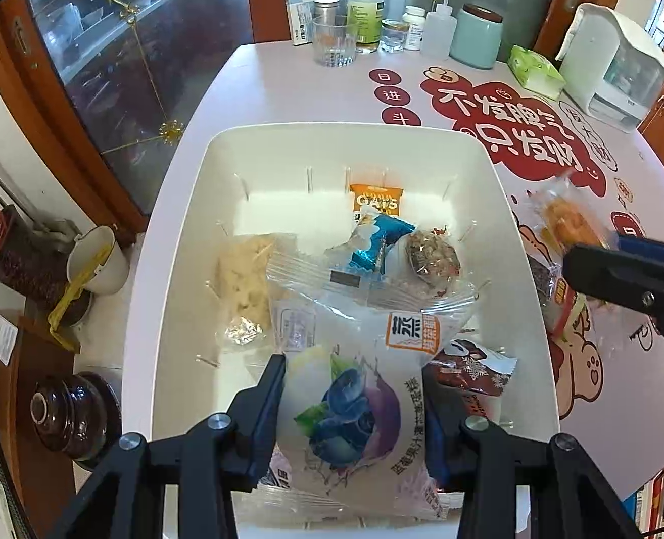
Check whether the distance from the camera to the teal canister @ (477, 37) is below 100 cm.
Yes
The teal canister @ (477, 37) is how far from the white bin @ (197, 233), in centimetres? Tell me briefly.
62.0 cm
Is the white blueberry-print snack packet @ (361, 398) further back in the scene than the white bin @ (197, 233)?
No
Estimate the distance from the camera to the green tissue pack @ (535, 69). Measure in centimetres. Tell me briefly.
The camera is 43.5 cm from the green tissue pack @ (535, 69).
